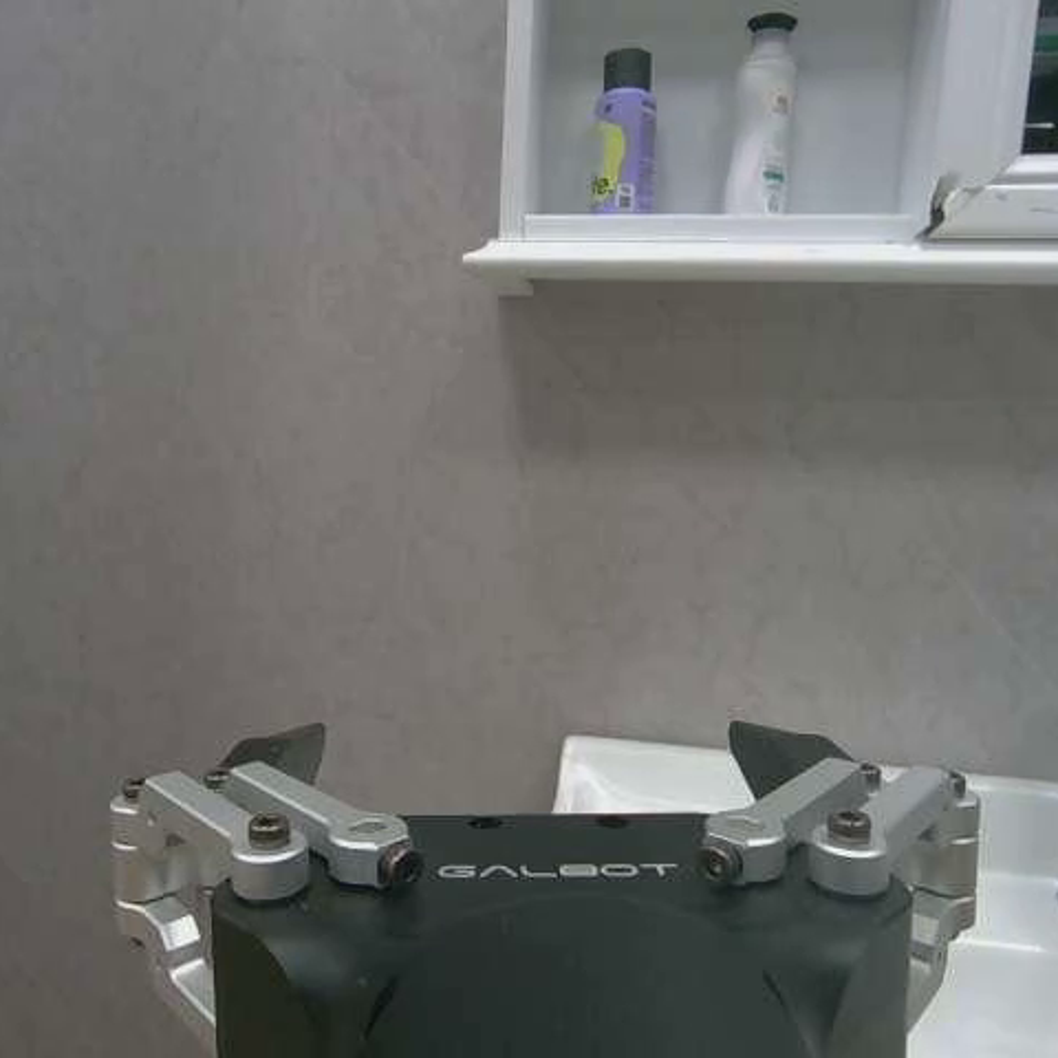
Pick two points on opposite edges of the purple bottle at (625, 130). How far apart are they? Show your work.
Real size ≈ 4.0 cm
Endpoints: (597, 130), (655, 132)
Size in the image = √((655 − 597)² + (132 − 130)²) = 58 px
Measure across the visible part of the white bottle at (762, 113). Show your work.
Real size ≈ 3.8 cm
Endpoints: (736, 111), (791, 116)
Size in the image = √((791 − 736)² + (116 − 111)²) = 55 px
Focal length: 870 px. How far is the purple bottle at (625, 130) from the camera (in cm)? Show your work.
Depth = focal length × real size ÷ size in the image = 870 × 4.0 ÷ 58 = 60.0 cm
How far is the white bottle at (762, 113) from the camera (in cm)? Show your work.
Depth = focal length × real size ÷ size in the image = 870 × 3.8 ÷ 55 = 60.1 cm
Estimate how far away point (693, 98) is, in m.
0.65
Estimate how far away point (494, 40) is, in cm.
67.4
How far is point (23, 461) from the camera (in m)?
0.80
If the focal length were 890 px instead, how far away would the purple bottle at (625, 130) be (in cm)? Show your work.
Depth = focal length × real size ÷ size in the image = 890 × 4.0 ÷ 58 = 61.4 cm
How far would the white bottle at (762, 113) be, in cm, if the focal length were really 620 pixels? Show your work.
Depth = focal length × real size ÷ size in the image = 620 × 3.8 ÷ 55 = 42.8 cm
